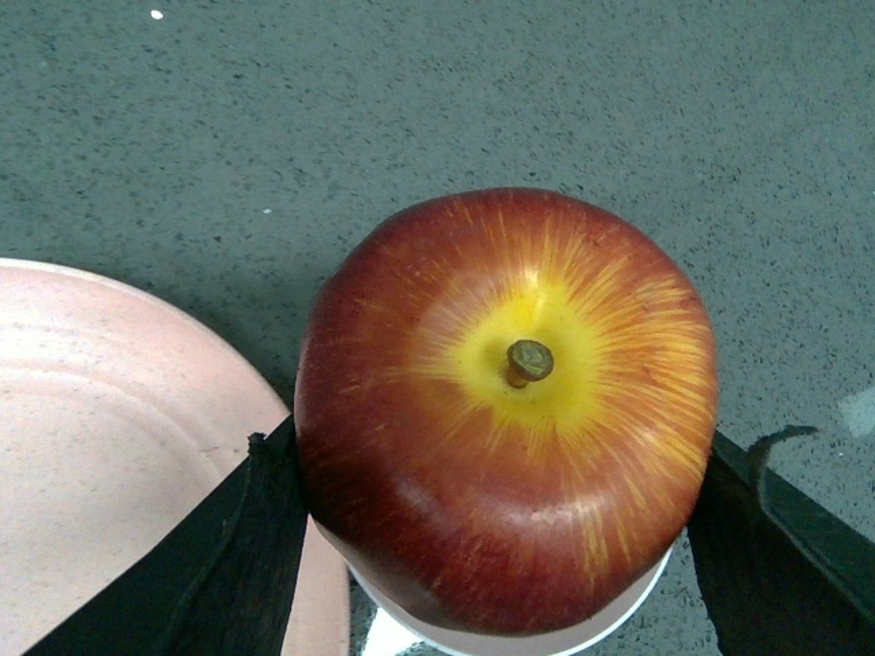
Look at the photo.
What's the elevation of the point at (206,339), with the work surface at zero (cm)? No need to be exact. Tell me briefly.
It's 3 cm up.
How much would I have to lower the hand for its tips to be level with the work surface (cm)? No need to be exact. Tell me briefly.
I'd estimate 11 cm.
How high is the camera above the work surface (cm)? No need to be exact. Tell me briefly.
The camera is at 21 cm.
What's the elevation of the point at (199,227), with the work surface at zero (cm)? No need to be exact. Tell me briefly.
Its height is 0 cm.
